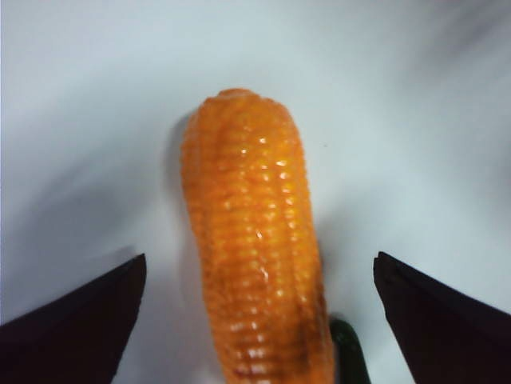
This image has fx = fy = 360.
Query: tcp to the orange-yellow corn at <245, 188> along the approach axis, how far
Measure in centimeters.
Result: Approximately 0.6 centimeters.
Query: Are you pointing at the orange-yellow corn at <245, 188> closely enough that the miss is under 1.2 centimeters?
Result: No.
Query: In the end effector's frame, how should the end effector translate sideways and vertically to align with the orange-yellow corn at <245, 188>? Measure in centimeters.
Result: 0.6 centimeters to the left / 2.8 centimeters up.
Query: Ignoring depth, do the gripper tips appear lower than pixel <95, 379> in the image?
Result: No.
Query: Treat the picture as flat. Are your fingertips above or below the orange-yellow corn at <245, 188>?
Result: Below.
